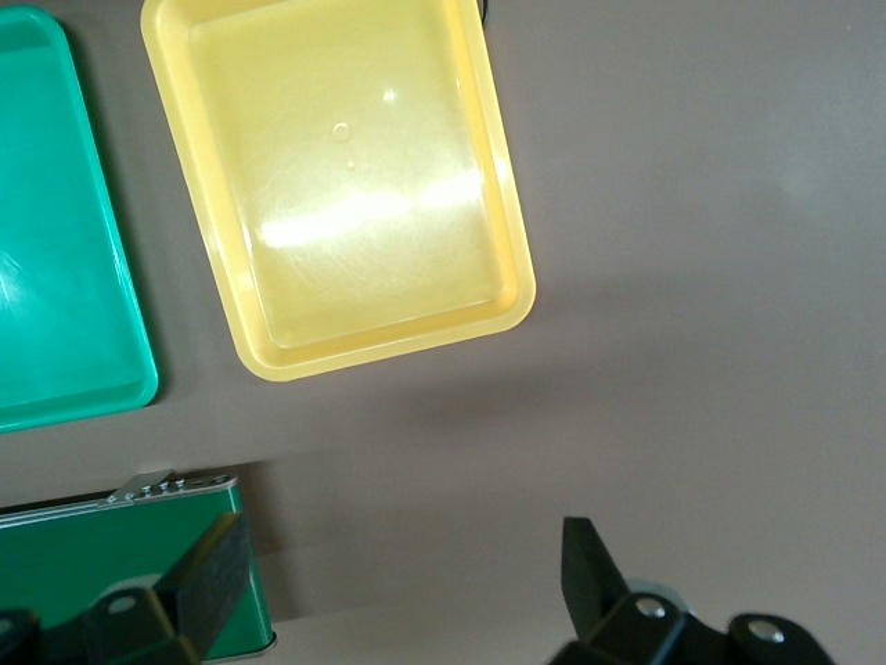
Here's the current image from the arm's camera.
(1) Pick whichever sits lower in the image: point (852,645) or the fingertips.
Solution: Point (852,645)
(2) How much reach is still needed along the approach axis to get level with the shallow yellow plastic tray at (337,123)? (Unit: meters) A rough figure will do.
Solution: 0.32 m
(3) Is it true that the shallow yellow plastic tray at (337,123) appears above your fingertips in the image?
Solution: Yes
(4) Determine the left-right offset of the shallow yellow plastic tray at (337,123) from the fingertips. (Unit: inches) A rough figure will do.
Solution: Left by 3 in
